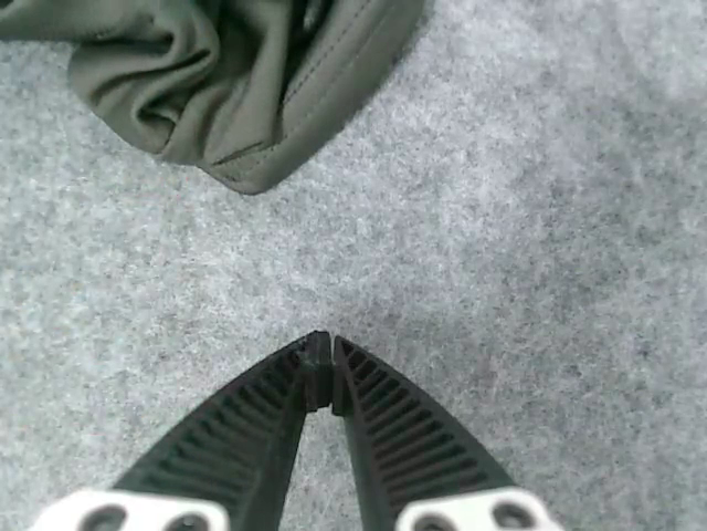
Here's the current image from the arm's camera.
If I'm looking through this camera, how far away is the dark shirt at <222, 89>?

13 cm

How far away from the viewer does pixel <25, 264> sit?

14 cm

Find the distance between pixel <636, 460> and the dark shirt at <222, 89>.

15 cm

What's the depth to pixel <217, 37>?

12 cm

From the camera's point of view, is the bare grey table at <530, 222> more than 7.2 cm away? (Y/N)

Y

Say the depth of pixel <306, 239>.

14 cm

